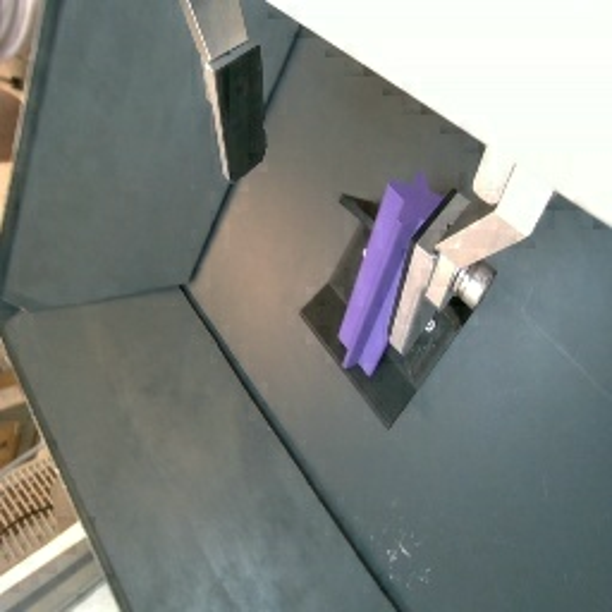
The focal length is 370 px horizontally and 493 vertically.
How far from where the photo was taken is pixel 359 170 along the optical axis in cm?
37.0

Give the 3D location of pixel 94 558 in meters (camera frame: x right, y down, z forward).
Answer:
(-0.241, 0.223, 0.435)

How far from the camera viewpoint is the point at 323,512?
1.345 ft

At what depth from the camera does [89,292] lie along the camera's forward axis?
491 millimetres

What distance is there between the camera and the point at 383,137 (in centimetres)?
35.5

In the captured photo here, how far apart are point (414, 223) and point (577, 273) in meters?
0.157

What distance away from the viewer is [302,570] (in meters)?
0.391

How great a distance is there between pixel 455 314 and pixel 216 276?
0.303 m

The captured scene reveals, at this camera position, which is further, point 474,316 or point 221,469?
point 221,469

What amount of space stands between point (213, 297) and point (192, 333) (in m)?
0.045

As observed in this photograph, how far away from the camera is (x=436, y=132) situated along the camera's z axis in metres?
0.332

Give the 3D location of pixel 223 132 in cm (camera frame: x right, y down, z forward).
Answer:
(-2.9, -5.0, 14.4)

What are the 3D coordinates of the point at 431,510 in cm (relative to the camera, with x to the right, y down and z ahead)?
(12.9, 15.0, 36.1)

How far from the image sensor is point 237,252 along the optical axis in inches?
17.98

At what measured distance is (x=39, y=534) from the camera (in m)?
1.020

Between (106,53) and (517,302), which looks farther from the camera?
(106,53)

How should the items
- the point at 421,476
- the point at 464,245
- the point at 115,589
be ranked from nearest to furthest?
the point at 464,245 → the point at 421,476 → the point at 115,589

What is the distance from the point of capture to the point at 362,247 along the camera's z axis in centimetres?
36.6

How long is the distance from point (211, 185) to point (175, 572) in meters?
0.324

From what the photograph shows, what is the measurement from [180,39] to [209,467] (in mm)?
346

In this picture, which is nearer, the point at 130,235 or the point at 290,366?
the point at 290,366

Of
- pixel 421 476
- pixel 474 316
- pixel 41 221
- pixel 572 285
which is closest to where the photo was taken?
pixel 572 285

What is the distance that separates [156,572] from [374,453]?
247mm
